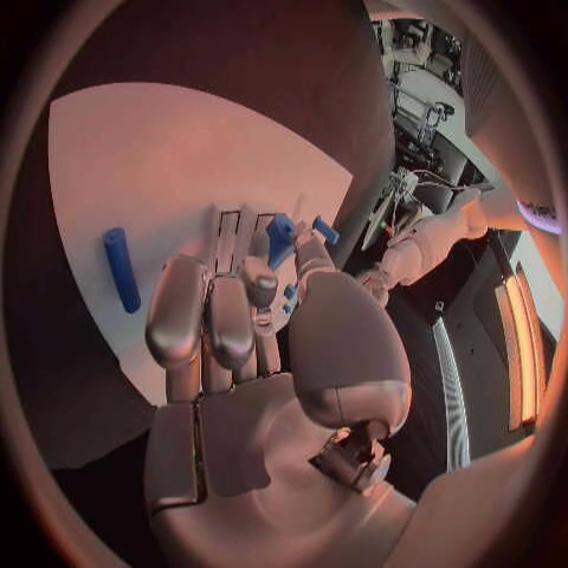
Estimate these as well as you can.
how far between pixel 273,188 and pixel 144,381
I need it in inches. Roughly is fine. I get 10 inches.
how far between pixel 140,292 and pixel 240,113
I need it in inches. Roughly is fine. I get 5 inches.
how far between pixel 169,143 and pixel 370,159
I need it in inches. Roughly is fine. I get 16 inches.
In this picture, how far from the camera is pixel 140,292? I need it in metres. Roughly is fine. The camera is 0.10 metres from pixel 140,292.
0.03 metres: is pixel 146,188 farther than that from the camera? yep
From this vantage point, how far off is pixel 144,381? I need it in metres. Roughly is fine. 0.14 metres or so.
